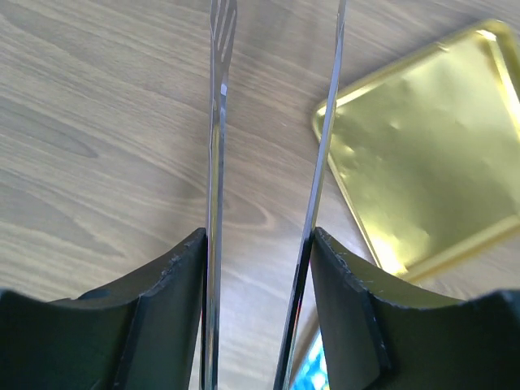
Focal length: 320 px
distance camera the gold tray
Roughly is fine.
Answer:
approximately 273 mm
